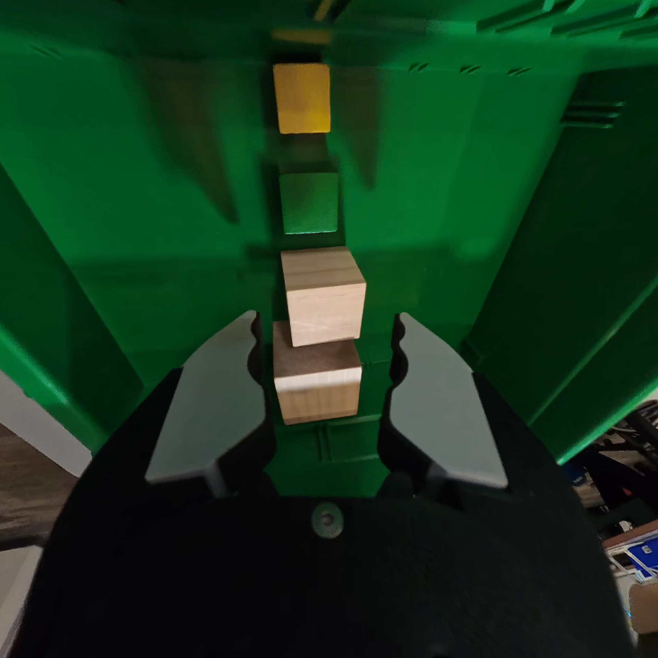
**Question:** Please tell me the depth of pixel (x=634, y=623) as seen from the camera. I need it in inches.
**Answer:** 58.0 in

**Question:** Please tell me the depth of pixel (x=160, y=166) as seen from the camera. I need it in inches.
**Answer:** 4.9 in

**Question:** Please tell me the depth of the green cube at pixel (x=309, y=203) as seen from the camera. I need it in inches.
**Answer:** 4.8 in

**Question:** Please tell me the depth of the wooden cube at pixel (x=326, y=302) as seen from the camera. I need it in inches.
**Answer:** 5.3 in

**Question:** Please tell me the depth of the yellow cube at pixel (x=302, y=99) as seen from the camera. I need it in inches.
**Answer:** 4.0 in

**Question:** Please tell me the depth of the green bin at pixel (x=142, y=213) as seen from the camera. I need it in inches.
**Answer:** 5.4 in

